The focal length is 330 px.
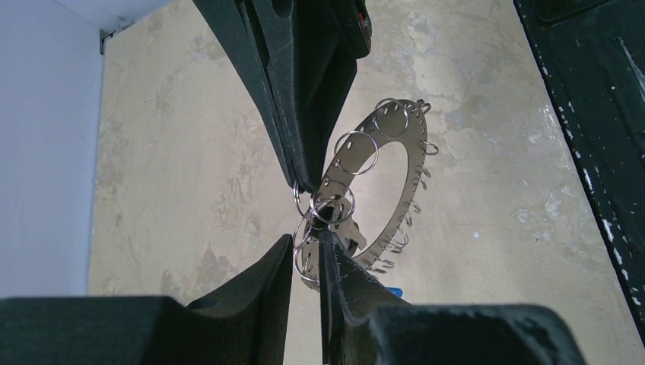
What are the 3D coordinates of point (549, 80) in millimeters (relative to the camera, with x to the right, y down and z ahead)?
(218, -102, 317)

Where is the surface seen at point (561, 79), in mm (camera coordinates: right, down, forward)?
(226, -102, 312)

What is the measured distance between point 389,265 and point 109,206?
1.639ft

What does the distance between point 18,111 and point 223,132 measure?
379mm

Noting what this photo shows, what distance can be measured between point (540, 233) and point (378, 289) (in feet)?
0.91

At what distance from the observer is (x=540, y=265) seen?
11.44 inches

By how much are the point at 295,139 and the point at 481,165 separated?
0.25 metres

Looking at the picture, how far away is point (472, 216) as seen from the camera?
0.32m

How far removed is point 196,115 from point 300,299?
1.090 feet

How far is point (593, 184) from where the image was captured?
28.5 cm

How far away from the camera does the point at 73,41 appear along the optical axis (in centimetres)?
66.8

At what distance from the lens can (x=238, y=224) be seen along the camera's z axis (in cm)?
44.0

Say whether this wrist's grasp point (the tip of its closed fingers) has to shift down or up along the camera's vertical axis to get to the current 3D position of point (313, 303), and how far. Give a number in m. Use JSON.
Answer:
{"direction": "down", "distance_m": 0.110}

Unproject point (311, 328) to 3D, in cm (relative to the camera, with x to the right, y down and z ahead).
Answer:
(-1.8, 16.1, 36.6)

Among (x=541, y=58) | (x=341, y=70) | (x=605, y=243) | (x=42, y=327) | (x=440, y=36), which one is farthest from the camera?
(x=440, y=36)

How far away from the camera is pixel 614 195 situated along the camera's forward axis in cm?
27.7

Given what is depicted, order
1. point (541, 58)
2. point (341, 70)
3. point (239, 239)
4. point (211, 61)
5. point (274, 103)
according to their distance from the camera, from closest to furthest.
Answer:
point (274, 103)
point (341, 70)
point (541, 58)
point (239, 239)
point (211, 61)

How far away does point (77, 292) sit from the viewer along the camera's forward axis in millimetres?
555

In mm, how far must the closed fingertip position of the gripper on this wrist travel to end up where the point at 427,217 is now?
222

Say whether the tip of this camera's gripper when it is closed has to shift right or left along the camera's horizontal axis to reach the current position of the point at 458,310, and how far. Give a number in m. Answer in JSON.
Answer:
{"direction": "right", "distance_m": 0.022}

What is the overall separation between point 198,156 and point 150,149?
11.7 cm

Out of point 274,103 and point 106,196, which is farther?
point 106,196

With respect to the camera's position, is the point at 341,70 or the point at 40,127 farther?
the point at 40,127

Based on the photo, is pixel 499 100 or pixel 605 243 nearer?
pixel 605 243

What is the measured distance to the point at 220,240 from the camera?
0.45 meters

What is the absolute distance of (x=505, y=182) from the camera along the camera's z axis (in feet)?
1.04

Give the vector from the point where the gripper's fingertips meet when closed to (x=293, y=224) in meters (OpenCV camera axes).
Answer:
(-0.034, 0.024, 0.257)
